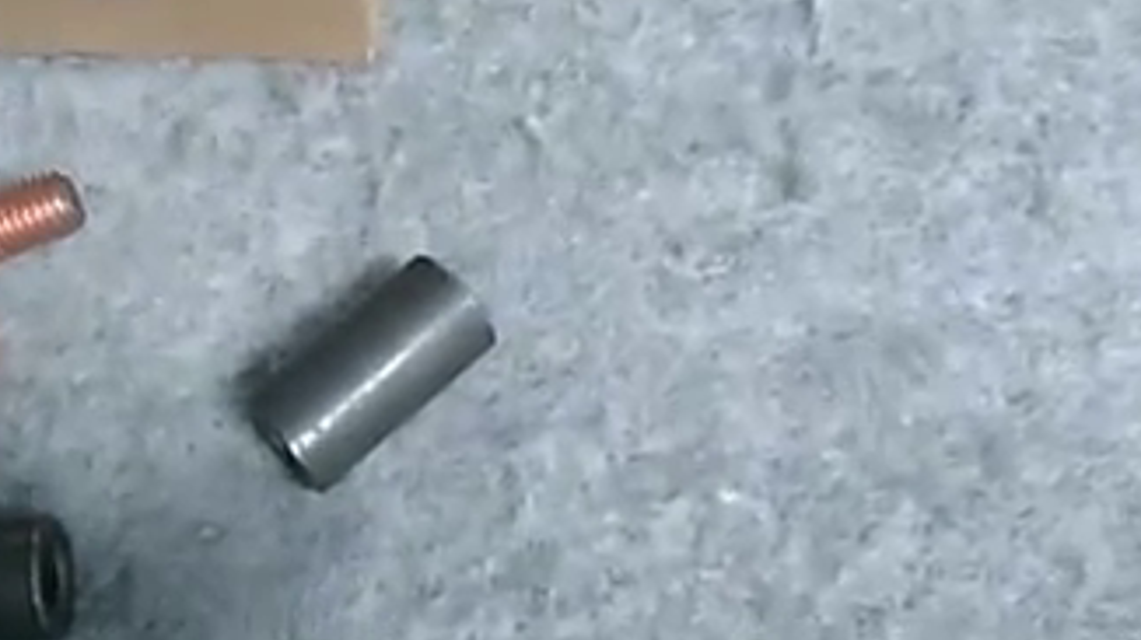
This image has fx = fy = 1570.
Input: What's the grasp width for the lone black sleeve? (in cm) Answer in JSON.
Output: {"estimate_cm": 1.7}
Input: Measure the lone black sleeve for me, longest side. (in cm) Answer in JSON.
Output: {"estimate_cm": 3.6}
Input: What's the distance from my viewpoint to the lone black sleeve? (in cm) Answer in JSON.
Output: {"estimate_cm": 21.9}
